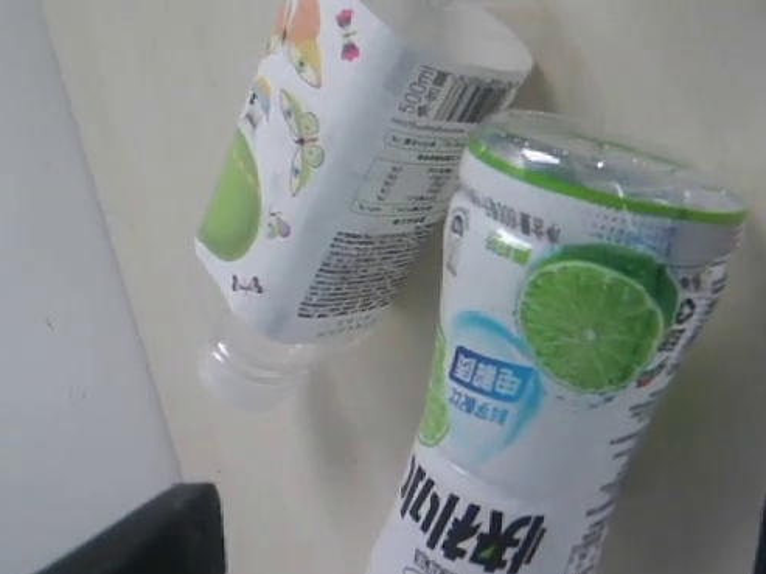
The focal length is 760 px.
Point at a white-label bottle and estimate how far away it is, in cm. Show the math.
Position in the image: (341, 173)
Opposite edges: (235, 132), (424, 245)
Size in the image = sqrt((424 - 235)^2 + (245 - 132)^2) = 220 px
Physical size: about 6.8 cm
Distance from the camera = focal length * physical size / size in the image = 760 * 6.8 / 220 = 23.5 cm
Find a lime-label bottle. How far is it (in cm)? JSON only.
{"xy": [541, 451], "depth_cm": 18.1}
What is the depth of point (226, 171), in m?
0.24
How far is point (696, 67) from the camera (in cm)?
20.2
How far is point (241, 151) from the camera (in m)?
0.24
